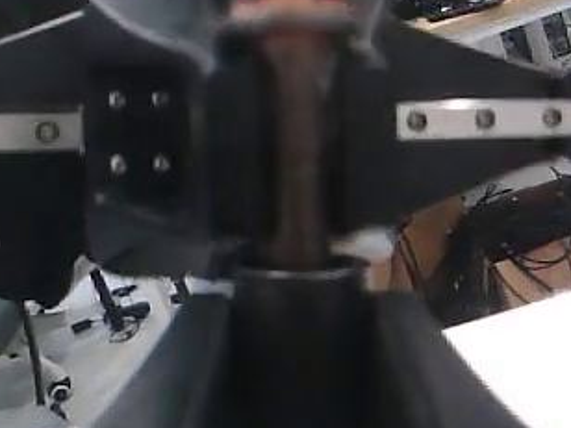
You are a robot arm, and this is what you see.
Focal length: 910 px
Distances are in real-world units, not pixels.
Point (254, 286) from point (319, 412), distance?
=> 1.7 centimetres
Ranking point (534, 188) and point (108, 219) by distance from the camera, which comes out farther?
1) point (534, 188) 2) point (108, 219)
=> 1)
Between point (264, 202) and point (416, 154), which is further from where the shot was taken?
1) point (416, 154) 2) point (264, 202)
=> 1)
Point (484, 95) and point (319, 412): which one is nearer to the camera?
1) point (319, 412) 2) point (484, 95)
=> 1)
Range to point (254, 286)?
1) 23.4 centimetres 2) 11.1 centimetres 3) 5.3 centimetres 4) 2.5 centimetres
=> 2)
Distance of point (416, 154) relative to point (484, 95)?
=> 2.0 centimetres
